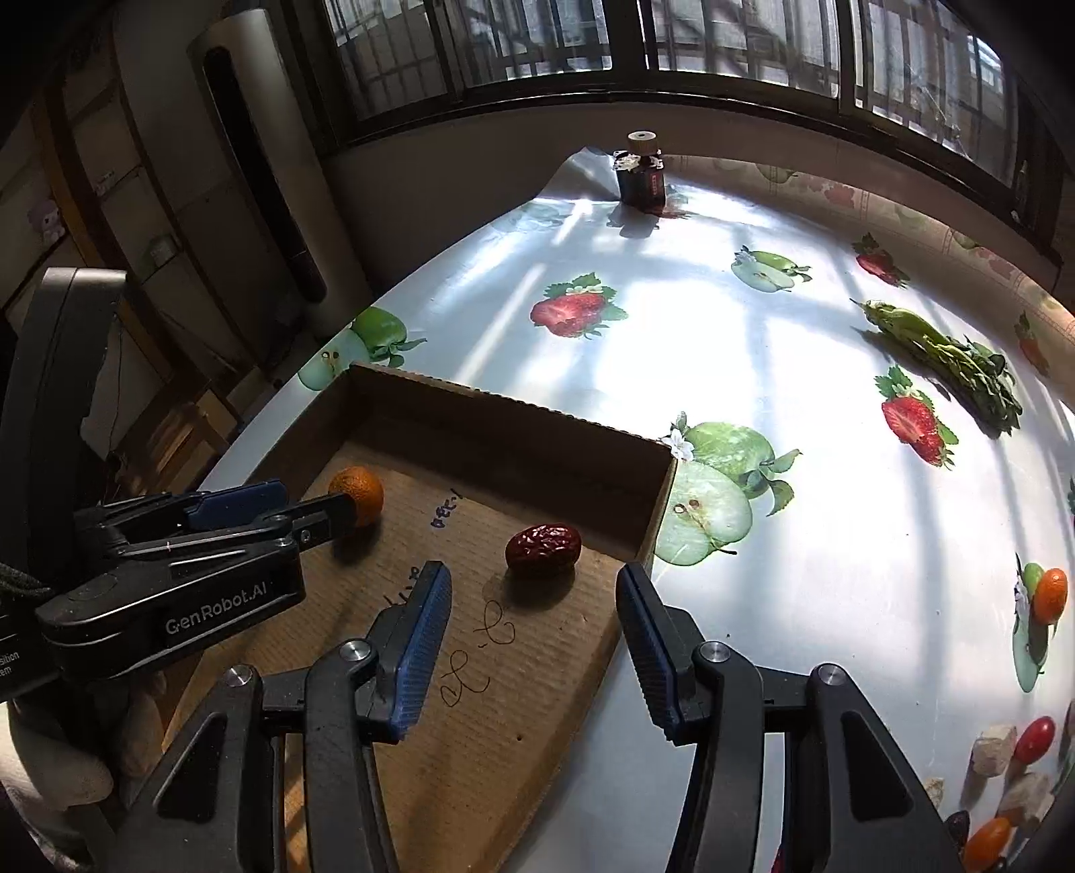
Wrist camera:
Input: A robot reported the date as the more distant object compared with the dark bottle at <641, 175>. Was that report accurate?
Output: No.
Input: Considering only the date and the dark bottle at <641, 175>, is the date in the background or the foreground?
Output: The foreground.
